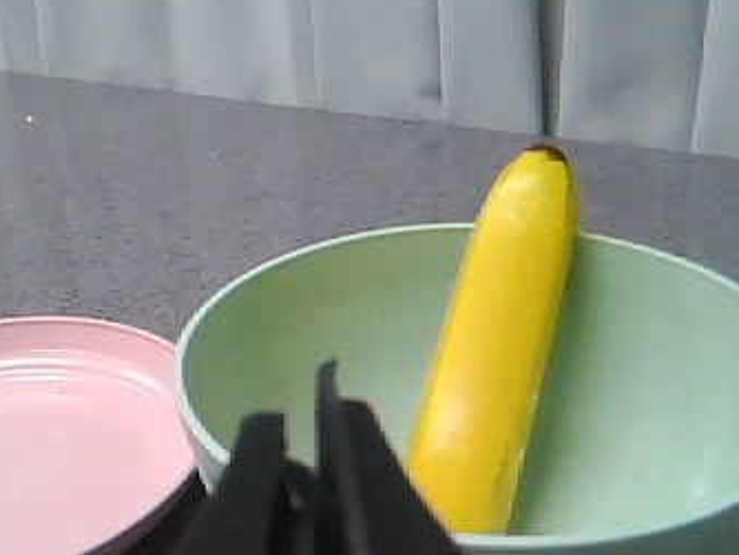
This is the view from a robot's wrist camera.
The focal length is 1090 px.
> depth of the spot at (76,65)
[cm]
The depth is 105.0 cm.
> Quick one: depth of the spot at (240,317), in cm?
I'd say 40.4 cm.
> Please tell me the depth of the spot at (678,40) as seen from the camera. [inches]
The depth is 31.4 in.
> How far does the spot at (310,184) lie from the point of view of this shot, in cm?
Roughly 77.1 cm.
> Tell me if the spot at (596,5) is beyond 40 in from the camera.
No.
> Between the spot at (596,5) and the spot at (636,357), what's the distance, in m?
Somewhere around 0.443 m.
